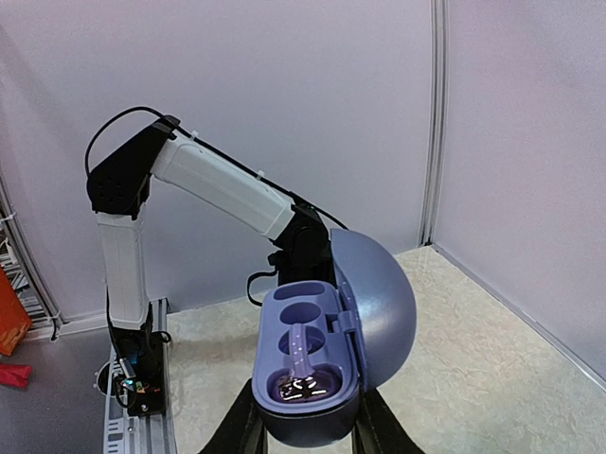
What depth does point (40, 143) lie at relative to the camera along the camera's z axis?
0.47m

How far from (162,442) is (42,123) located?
608 mm

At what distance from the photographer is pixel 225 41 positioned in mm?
527

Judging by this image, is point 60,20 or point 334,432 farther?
point 60,20

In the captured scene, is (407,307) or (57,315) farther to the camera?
(57,315)

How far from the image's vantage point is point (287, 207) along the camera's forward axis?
15.67 inches

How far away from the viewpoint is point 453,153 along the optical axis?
0.74 metres

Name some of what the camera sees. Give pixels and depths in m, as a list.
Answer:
- case (284, 416): 0.065 m

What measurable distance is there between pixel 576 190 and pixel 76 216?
97.6 cm

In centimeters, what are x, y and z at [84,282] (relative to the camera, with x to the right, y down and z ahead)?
(-50.5, 12.9, 61.6)

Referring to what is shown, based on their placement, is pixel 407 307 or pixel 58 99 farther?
pixel 58 99

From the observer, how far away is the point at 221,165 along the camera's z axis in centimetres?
36.1

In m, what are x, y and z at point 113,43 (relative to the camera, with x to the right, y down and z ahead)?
(-0.349, -0.334, 0.451)

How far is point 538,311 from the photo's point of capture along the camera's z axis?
56.3 cm

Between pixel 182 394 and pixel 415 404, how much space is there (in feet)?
1.28

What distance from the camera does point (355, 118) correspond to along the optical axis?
690 mm

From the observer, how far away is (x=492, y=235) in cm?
67.2

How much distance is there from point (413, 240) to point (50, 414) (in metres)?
0.99
